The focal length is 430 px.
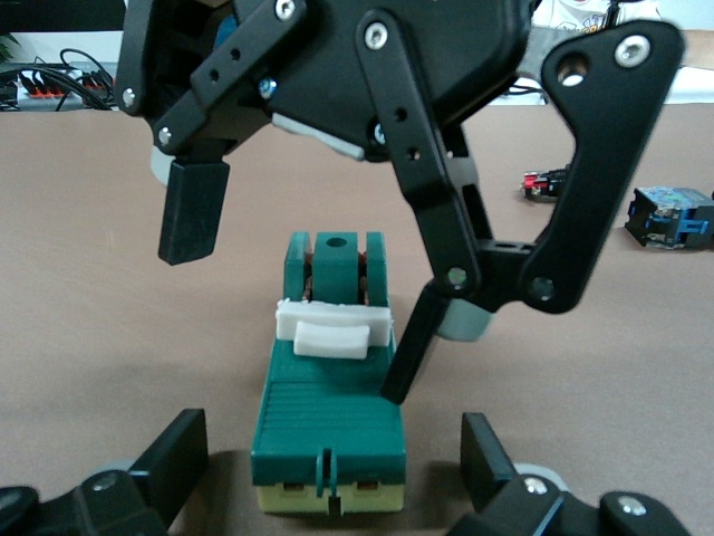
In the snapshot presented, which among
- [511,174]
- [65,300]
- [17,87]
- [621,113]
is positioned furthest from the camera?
[17,87]

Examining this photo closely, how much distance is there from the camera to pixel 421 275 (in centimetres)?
25.4

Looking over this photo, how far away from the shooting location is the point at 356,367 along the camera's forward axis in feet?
0.47

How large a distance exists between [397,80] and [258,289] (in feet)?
0.54

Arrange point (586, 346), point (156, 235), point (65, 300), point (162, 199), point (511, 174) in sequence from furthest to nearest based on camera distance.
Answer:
point (511, 174)
point (162, 199)
point (156, 235)
point (65, 300)
point (586, 346)

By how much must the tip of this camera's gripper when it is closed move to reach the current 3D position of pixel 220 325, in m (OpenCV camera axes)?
(-0.059, -0.036, 0.050)

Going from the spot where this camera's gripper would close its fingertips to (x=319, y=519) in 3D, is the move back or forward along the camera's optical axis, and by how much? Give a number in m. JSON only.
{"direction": "back", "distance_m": 0.032}

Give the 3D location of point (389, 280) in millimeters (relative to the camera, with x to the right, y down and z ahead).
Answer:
(17, 5, 248)

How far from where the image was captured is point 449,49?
0.10 m

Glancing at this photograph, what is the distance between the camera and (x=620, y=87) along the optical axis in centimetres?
8.7

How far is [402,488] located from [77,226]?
30.2cm

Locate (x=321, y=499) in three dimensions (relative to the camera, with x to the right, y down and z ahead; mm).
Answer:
(-11, 67, 127)

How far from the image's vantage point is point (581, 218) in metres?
0.10

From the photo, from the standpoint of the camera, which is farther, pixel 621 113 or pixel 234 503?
pixel 234 503

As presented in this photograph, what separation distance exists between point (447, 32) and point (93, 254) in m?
0.27

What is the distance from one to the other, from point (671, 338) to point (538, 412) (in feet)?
0.30

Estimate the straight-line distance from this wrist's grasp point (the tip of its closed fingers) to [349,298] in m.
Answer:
0.05

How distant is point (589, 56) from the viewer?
0.289 feet

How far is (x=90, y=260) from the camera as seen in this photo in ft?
0.88

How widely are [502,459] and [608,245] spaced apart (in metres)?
0.22

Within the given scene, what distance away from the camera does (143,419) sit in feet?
0.54

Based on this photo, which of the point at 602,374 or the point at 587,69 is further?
the point at 602,374

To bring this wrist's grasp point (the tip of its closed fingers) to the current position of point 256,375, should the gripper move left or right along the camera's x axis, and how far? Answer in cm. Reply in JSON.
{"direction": "left", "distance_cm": 3.4}

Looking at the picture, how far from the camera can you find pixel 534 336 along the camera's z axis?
0.21 meters

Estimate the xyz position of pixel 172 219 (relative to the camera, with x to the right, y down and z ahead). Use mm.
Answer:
(-66, -19, 150)

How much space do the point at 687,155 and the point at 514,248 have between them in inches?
18.96

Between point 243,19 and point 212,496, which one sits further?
point 212,496
